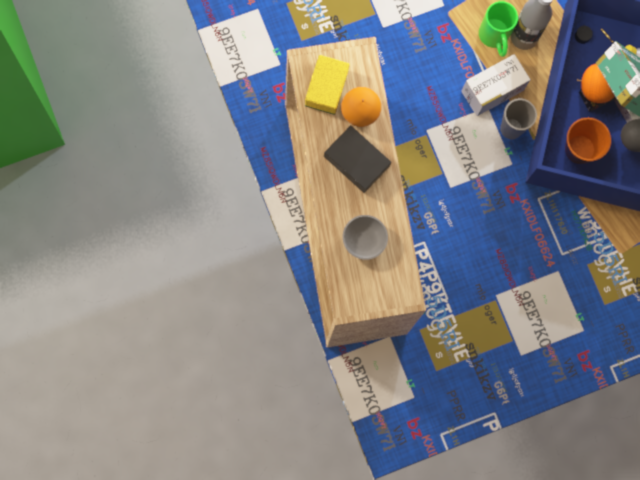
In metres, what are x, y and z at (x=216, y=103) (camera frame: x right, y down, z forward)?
(-0.279, -0.368, 3.567)

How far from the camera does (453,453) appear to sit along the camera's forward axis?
3.405 meters

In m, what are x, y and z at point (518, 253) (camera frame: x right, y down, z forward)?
(0.402, 0.027, 2.680)

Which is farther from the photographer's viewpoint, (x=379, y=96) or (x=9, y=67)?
(x=9, y=67)

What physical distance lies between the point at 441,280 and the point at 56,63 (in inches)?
56.39

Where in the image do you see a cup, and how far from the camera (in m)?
(517, 118), 2.722 m

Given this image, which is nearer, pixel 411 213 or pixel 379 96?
pixel 379 96

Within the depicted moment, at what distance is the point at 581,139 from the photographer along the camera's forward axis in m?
2.725

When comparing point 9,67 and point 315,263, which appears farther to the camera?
point 9,67

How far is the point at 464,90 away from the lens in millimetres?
2721

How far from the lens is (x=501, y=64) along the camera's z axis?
2.683 metres

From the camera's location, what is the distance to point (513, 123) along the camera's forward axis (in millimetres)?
2730

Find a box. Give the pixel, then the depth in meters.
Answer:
(495, 85), 2.674 meters

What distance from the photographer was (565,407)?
3.440 metres

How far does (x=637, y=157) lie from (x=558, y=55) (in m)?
0.268

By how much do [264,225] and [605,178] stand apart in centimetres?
108.2

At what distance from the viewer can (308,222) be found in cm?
266.5

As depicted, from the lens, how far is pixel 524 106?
8.728ft

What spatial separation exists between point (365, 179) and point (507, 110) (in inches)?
18.78
